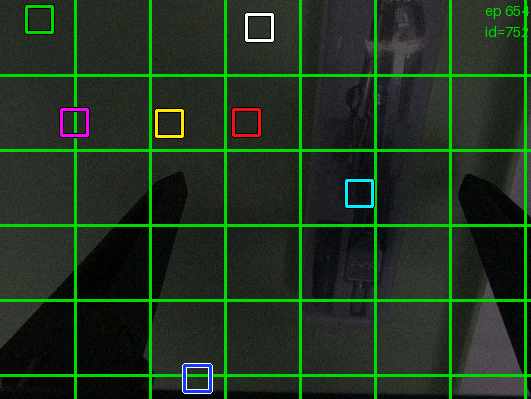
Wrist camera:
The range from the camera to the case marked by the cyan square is 4.8 in.
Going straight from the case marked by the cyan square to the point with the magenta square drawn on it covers 4.2 in.
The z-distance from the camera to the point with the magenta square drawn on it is 5.3 in.
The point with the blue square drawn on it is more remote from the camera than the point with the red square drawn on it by 1.7 in.
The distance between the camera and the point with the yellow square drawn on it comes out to 5.2 in.
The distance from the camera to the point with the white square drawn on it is 4.7 in.
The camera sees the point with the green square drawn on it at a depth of 4.9 in.
